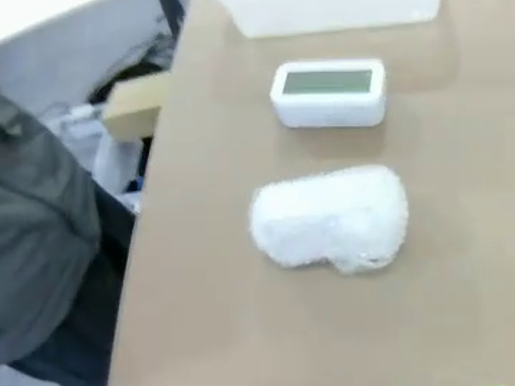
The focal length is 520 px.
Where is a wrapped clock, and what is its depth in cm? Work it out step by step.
Position in the image: (332, 217)
Edges: (251, 234), (407, 212)
Apparent span = sqrt((407 - 251)^2 + (234 - 212)^2) = 158 px
True span ≈ 15.5 cm
Distance = focal length * true span / apparent span = 520 * 15.5 / 158 = 51.0 cm
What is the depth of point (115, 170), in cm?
176.6
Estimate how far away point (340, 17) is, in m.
0.68
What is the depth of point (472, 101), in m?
0.61
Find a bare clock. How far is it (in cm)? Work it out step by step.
Position in the image: (329, 91)
Edges: (271, 95), (385, 91)
Apparent span = sqrt((385 - 271)^2 + (95 - 91)^2) = 114 px
True span ≈ 13.8 cm
Distance = focal length * true span / apparent span = 520 * 13.8 / 114 = 62.9 cm
